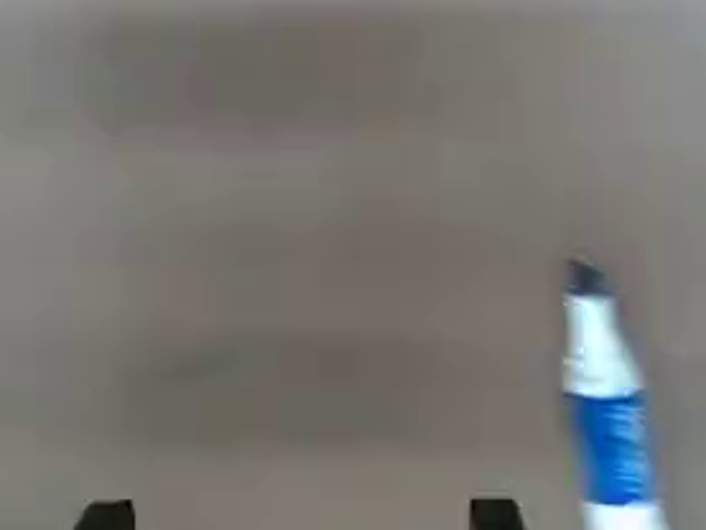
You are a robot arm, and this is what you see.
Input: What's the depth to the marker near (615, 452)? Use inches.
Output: 9.7 inches
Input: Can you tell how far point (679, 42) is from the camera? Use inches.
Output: 8.7 inches
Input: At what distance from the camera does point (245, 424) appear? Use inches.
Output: 10.5 inches
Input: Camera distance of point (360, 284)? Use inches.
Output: 9.9 inches
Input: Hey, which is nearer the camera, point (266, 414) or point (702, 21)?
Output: Point (702, 21)
